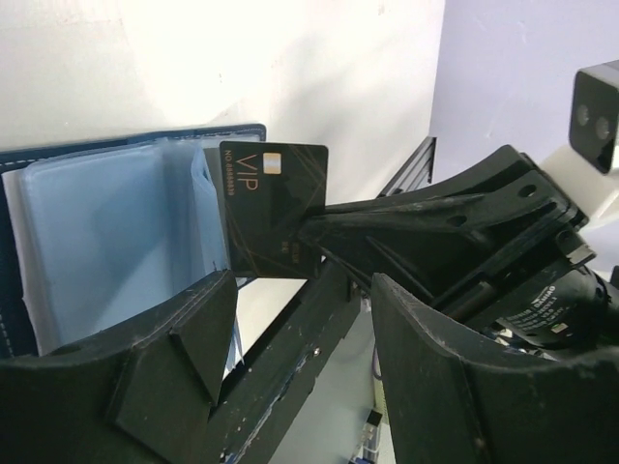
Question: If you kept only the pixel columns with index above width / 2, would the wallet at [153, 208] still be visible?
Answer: no

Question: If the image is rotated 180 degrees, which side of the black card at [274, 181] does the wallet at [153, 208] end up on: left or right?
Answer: right

